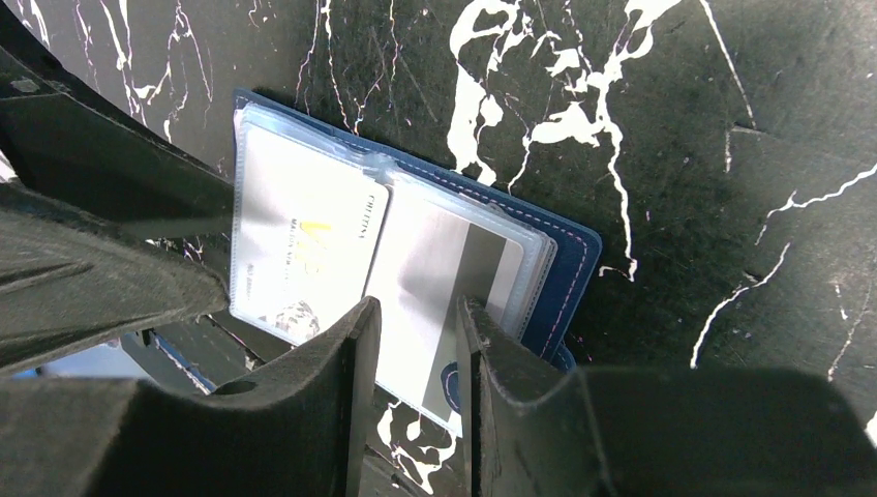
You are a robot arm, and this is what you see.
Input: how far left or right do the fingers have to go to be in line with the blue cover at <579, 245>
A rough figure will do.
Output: Right: 0.05 meters
